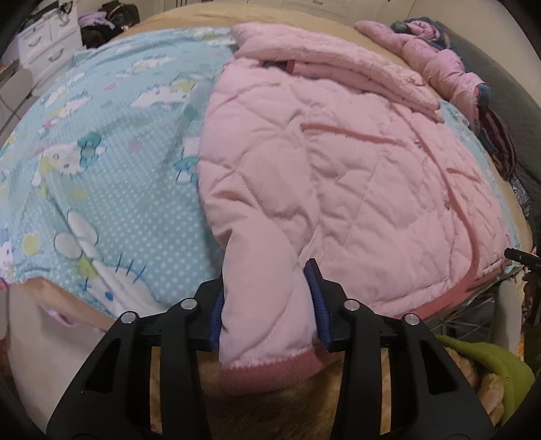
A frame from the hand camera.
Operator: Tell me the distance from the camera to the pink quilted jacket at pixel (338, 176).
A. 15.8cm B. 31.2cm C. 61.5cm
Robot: A. 15.8cm
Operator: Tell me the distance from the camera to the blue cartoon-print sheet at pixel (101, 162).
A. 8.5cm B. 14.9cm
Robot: B. 14.9cm
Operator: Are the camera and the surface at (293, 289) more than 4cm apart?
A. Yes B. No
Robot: A. Yes
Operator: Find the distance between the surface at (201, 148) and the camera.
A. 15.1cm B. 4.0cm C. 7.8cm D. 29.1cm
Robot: A. 15.1cm
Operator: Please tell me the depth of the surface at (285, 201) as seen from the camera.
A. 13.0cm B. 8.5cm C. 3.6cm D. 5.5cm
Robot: A. 13.0cm
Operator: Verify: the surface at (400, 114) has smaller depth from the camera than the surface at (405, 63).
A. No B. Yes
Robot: B. Yes
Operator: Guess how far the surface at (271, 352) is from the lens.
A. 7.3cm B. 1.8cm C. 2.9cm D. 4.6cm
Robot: A. 7.3cm
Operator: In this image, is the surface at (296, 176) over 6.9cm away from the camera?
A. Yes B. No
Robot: A. Yes
